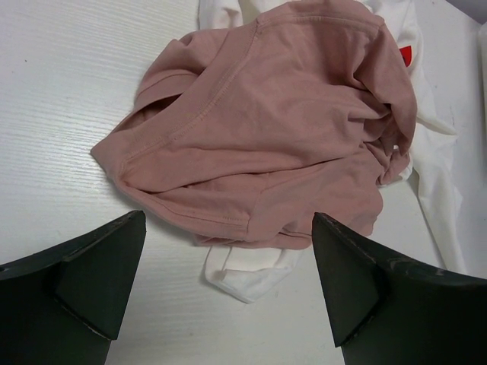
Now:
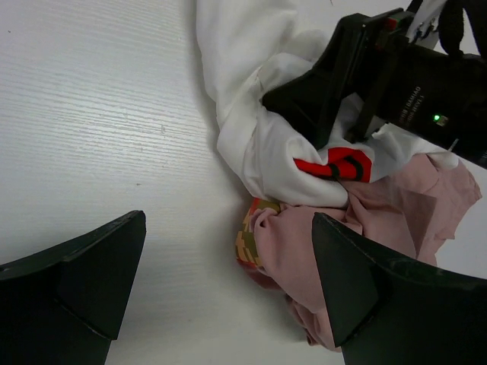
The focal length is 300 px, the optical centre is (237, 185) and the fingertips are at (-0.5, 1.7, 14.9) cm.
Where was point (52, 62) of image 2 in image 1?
[65, 87]
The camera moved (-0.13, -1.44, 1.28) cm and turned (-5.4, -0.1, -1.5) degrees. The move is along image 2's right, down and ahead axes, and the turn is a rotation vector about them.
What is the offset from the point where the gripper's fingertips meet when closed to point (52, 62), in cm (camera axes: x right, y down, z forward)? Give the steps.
Same point in image 1: (65, 87)
Lens distortion: small
Corrected for the turn = (65, 87) rotated by (5.4, 0.1, 1.5) degrees = (62, 50)
Shift in y = 50 - 62 = -12 px
Pixels from centre = 50 - 185 = -135 px
Depth = (focal length × move down - pixels from centre × move ahead) / shift = (300 × (-1.44) - (-135) × 1.28) / (-12) = (-432 - (-172.8)) / (-12) = -259.2 / (-12) = 21.6 cm
Right of the camera ≈ -13.5 cm
Down from the camera ≈ -9.0 cm
Offset = (right, down, depth) - fingertips = (-13.5, -9.0, 21.6) - (-0.5, 1.7, 14.9) = (-13.0, -10.7, 6.7) cm
Between the fingers? no
